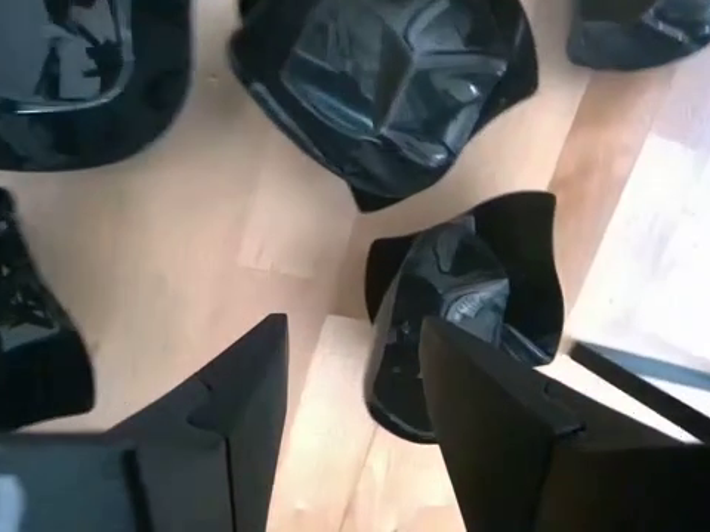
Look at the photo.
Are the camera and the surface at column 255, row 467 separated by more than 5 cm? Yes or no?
Yes.

